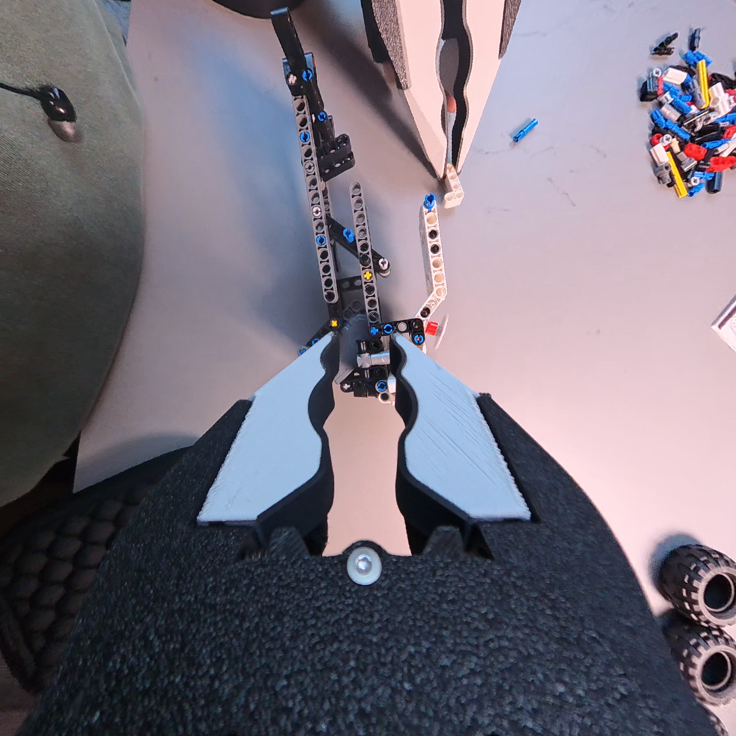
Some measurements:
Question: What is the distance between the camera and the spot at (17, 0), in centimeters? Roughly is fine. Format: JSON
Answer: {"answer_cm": 15}

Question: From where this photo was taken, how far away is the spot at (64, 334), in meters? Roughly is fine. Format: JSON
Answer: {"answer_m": 0.18}

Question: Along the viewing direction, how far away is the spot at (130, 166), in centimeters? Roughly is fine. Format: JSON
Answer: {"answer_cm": 21}

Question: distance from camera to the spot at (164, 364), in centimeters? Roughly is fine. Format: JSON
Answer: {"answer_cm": 22}

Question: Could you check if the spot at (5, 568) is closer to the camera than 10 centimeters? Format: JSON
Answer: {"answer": false}

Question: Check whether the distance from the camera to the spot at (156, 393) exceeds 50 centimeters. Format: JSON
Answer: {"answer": false}

